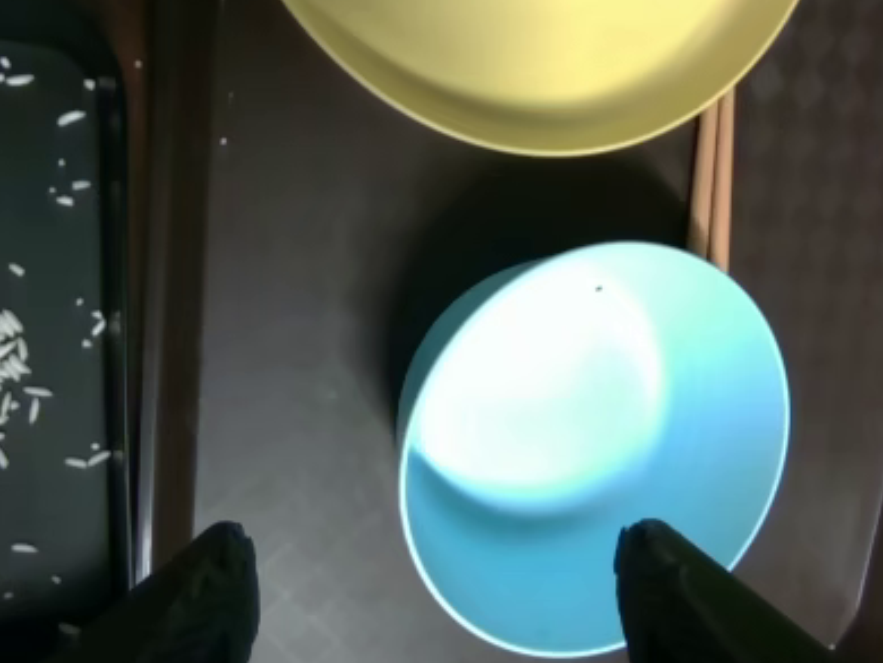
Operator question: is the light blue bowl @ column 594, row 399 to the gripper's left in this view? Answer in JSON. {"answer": false}
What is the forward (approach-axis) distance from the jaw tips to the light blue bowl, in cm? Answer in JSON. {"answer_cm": 13.9}
